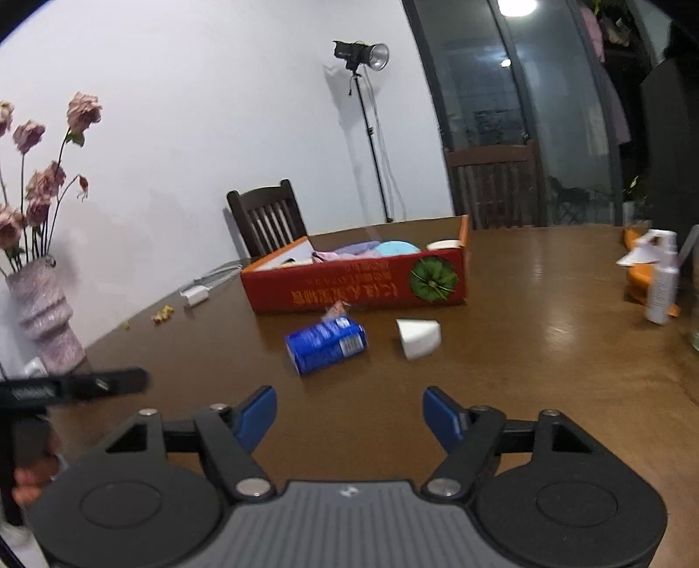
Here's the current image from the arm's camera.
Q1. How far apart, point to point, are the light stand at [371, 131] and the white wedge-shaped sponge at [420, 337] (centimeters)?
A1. Looks like 173.8 cm.

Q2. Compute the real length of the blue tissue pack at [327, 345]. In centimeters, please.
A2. 7.5 cm or so.

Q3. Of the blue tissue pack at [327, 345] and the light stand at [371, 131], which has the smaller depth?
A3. Going with the blue tissue pack.

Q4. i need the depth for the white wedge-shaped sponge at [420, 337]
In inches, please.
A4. Roughly 11.6 in from the viewpoint.

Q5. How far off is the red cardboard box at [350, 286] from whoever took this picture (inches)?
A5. That's 16.1 in.

